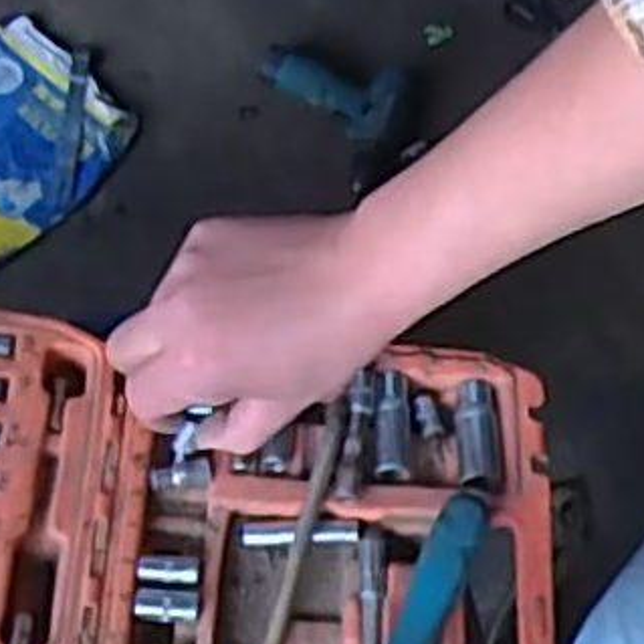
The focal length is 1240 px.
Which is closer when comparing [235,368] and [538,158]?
[538,158]

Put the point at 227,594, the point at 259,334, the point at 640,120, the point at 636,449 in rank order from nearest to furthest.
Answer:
1. the point at 640,120
2. the point at 259,334
3. the point at 227,594
4. the point at 636,449

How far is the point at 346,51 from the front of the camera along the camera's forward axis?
147.5 centimetres

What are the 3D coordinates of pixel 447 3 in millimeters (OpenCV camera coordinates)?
(157, -399, 1537)

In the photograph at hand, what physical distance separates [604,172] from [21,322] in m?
0.27

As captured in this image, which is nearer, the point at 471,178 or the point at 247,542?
the point at 471,178

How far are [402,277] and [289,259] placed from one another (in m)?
0.05

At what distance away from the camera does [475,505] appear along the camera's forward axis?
1.717 feet

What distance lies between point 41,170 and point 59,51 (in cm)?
14.4

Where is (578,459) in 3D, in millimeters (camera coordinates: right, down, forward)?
(270, 144, 1309)

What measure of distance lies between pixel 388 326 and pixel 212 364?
6.9 centimetres

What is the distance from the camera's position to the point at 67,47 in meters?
1.39

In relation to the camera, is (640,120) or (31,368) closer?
(640,120)

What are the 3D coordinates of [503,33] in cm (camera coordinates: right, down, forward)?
(22.9, -36.4, 154.9)

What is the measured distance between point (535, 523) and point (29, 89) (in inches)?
38.54

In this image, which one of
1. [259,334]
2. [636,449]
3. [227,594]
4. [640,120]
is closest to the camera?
[640,120]

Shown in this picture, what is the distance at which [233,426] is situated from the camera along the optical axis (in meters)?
0.53

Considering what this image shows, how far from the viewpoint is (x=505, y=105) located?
0.44 metres

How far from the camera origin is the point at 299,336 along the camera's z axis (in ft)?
1.57

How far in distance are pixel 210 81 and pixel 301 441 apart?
943 millimetres

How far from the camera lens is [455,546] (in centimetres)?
51.2

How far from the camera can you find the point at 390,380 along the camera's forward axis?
0.56m

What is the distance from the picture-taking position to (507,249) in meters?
0.46
